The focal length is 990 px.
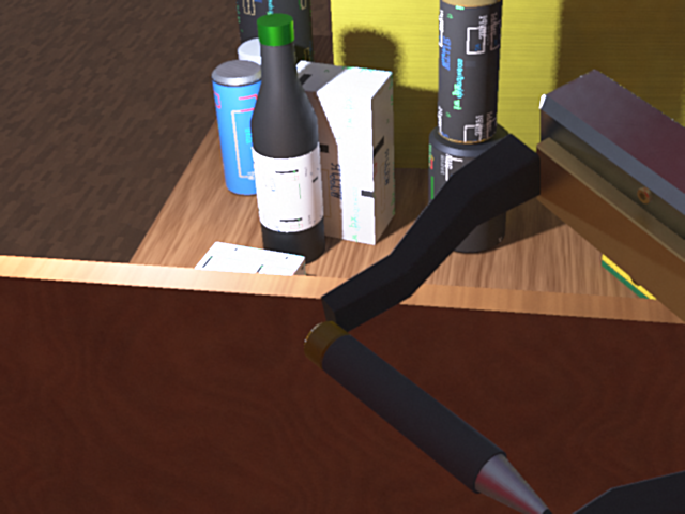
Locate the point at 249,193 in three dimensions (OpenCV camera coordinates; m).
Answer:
(-0.097, -0.067, 1.035)

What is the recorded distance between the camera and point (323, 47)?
1361mm

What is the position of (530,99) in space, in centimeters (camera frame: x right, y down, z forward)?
(19.3, -16.2, 101.8)

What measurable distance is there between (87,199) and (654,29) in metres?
1.713

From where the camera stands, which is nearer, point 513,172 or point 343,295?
point 343,295

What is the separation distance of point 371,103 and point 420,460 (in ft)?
1.217

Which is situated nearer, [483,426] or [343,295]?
[343,295]

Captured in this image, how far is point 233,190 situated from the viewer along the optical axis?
1.039 metres

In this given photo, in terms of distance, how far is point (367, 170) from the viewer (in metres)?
0.911

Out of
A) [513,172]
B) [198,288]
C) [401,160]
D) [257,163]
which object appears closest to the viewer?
[513,172]

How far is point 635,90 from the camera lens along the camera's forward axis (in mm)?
1003

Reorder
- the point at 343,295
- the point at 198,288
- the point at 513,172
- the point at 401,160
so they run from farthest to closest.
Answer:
the point at 401,160 → the point at 198,288 → the point at 513,172 → the point at 343,295

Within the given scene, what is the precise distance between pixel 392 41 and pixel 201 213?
26.1 cm

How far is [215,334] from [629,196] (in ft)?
1.106

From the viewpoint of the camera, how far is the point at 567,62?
3.255ft

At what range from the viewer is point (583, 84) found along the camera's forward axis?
313mm

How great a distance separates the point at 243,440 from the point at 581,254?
43.2cm

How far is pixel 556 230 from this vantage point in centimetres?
96.3

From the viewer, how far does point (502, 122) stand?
103.6cm

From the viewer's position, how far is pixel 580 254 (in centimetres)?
92.9

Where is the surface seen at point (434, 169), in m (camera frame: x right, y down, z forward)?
(0.084, -0.080, 0.906)

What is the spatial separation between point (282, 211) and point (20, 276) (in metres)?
0.346
